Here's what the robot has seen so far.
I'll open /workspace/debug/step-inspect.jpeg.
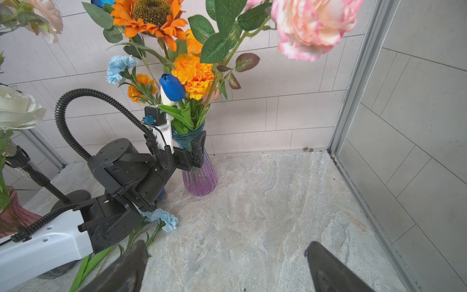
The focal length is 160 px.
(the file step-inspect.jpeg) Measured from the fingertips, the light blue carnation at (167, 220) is 38.4 cm away.
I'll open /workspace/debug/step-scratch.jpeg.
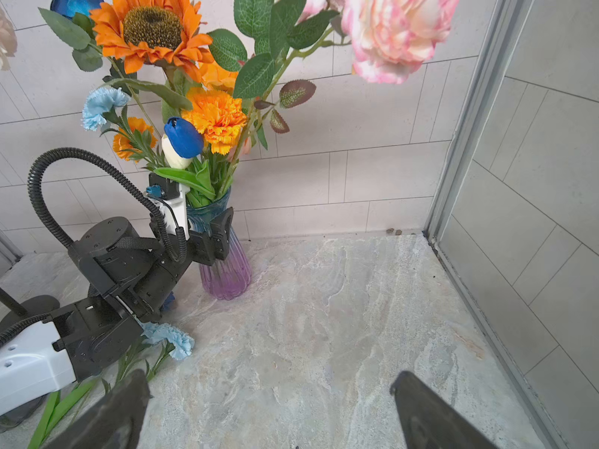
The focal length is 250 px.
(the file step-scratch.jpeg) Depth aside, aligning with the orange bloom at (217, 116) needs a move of 6.8 cm to the left and 7.1 cm up.
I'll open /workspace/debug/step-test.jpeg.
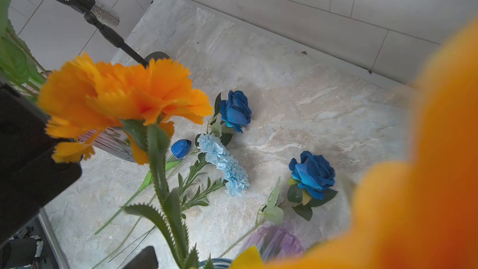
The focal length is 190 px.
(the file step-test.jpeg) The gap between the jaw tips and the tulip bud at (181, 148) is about 36.7 cm.
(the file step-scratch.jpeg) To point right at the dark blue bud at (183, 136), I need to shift 10.3 cm to the left and 5.3 cm up.
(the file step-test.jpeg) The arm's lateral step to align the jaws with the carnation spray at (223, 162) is 4.7 cm to the left.
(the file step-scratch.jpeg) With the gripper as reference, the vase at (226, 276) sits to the left.
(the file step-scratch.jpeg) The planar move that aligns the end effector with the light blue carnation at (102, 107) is 18.7 cm to the left and 8.1 cm up.
